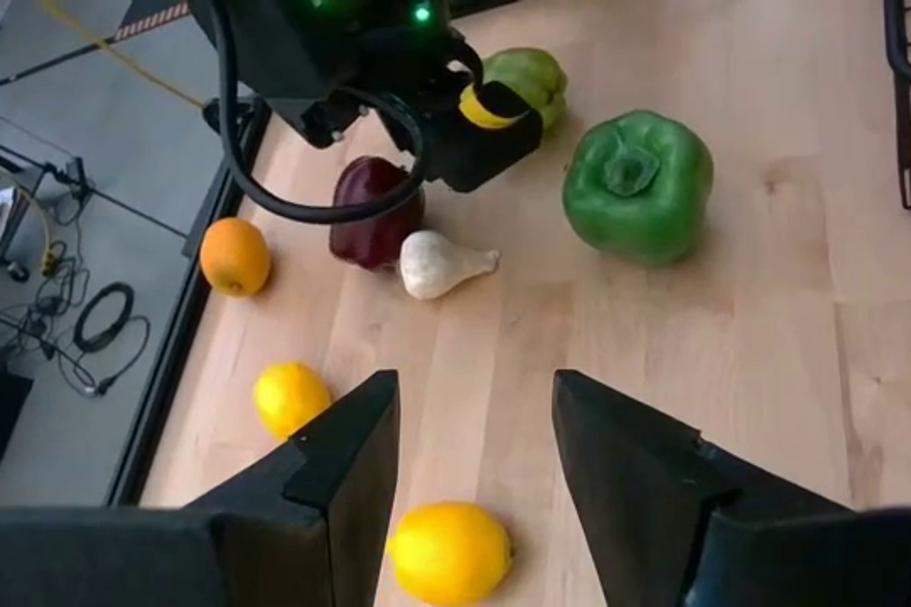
Straight-line range from the fingertips to the garlic bulb: 26.9 centimeters.
The approach depth from the fingertips to the lemon @ x=291, y=393 is about 23.8 centimeters.
Relative to the camera, the red pepper @ x=365, y=241 sits at a depth of 40.2 centimeters.
Centering the tool tip on the red pepper @ x=365, y=241 calls for a sideways translation of 5.7 centimeters left.
